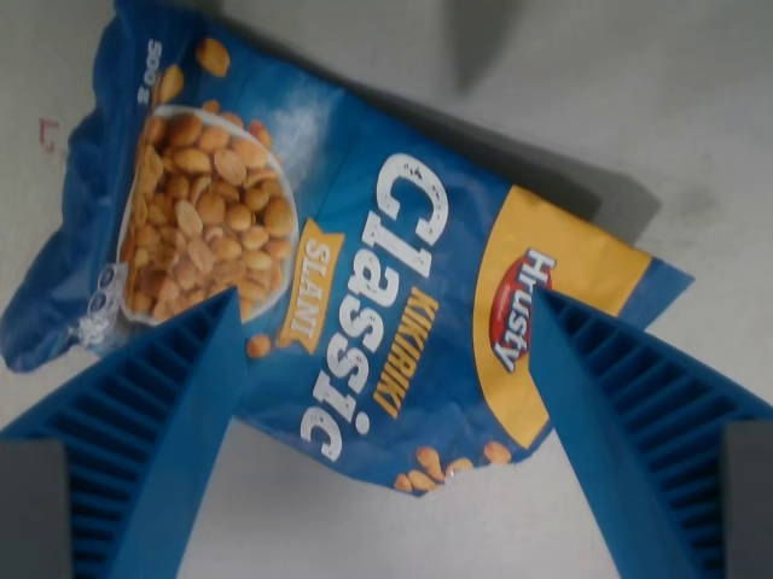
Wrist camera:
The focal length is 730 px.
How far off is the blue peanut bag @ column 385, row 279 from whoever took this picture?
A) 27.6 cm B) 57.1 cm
A

